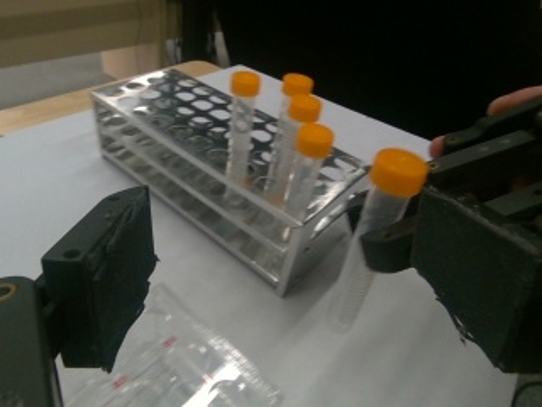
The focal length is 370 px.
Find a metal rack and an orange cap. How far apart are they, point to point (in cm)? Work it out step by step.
Metal rack: at (161, 114), depth ≈ 31.9 cm
Orange cap: at (398, 172), depth ≈ 14.3 cm
Offset across the image ≈ 14.7 cm
Depth offset = 31.9 − 14.3 = 17.6 cm
Straight-line distance = √(offset across the image² + depth offset²) = √(14.7² + 17.6²) = 22.9 cm
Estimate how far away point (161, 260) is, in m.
0.288
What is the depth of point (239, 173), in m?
0.262
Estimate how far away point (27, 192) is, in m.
0.332
